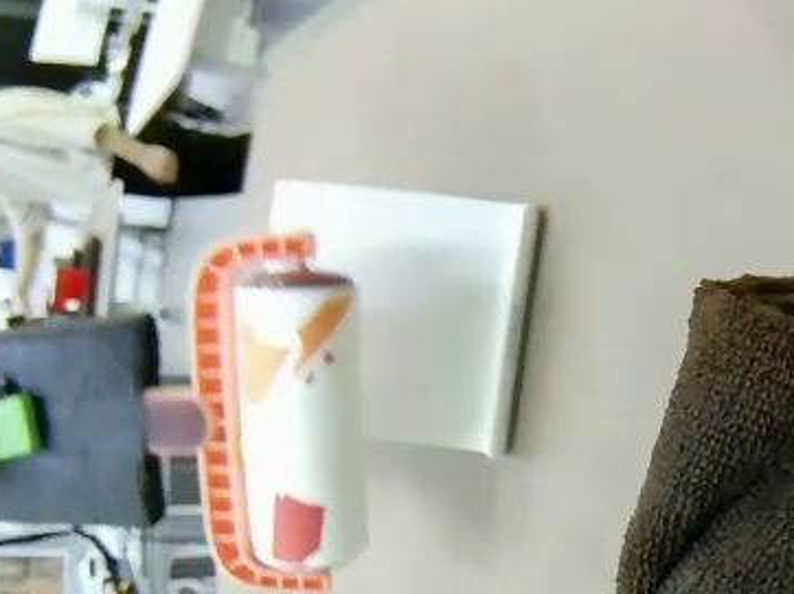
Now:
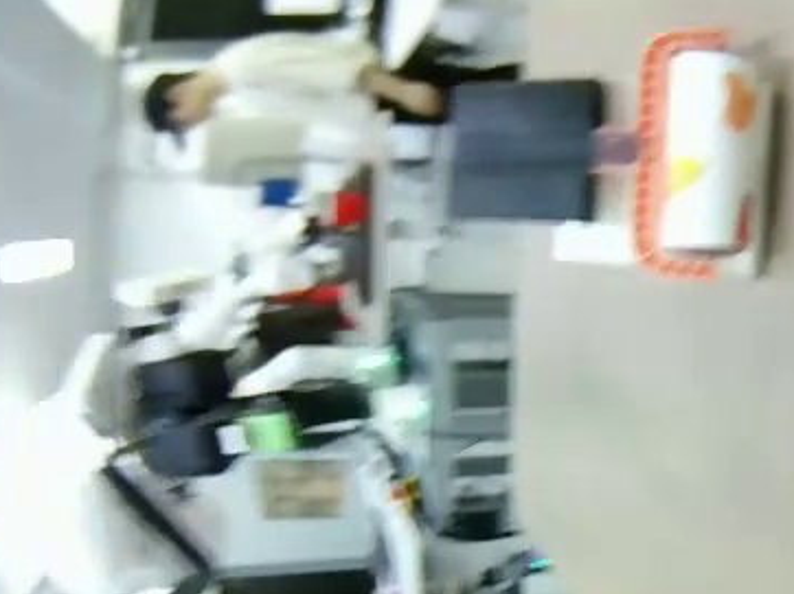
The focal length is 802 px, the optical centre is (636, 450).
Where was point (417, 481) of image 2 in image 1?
[132, 587]
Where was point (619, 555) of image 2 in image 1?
out of view
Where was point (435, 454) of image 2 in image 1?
[148, 560]
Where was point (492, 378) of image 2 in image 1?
hidden
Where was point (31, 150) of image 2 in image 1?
out of view
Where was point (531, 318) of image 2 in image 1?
hidden
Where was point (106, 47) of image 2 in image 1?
out of view
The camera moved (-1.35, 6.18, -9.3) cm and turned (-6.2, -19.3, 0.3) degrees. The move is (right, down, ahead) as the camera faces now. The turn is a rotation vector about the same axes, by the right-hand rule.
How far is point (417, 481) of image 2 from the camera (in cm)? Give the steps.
Same point in image 1: (132, 587)
Lens distortion: too large to triangulate
Depth by eye ~ 220.4 cm
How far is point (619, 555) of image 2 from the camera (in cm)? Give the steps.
Same point in image 1: out of view, so can't triangulate
Depth by eye ~ 64.9 cm
